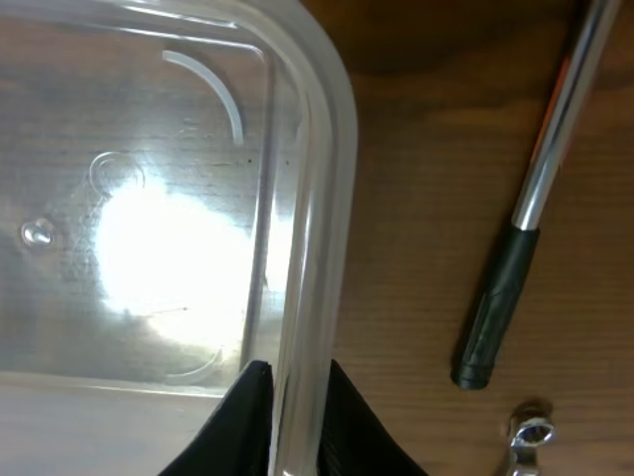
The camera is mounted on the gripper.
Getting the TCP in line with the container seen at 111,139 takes 6.2 cm to the left and 3.9 cm up.
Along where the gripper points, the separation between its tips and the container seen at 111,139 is 7.9 cm.
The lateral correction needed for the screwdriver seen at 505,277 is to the right.
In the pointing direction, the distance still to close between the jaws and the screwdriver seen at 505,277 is 7.4 cm.
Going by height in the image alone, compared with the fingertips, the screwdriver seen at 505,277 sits higher.
